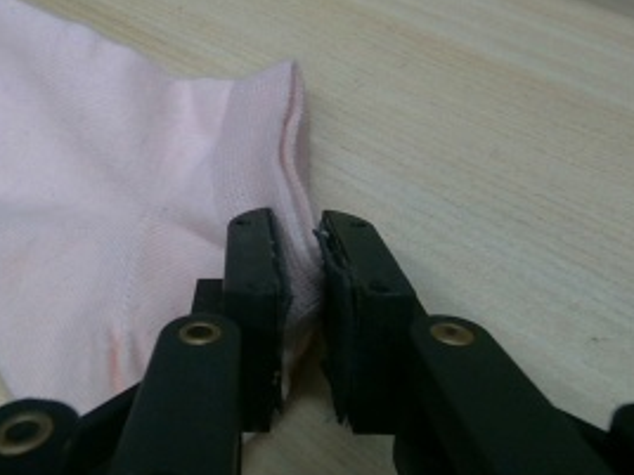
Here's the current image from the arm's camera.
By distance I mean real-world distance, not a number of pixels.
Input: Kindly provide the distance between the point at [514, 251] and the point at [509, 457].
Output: The distance is about 3.0 inches.
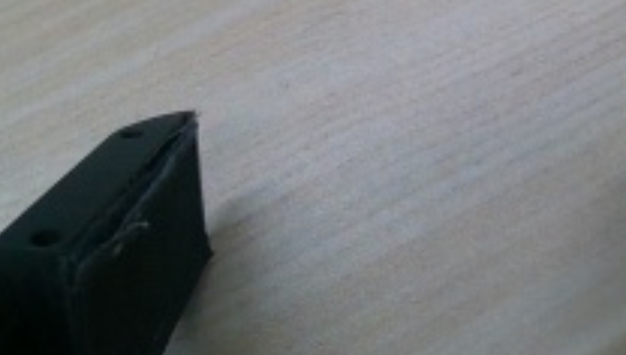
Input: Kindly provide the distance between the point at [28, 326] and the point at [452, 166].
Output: The distance is about 2.6 inches.
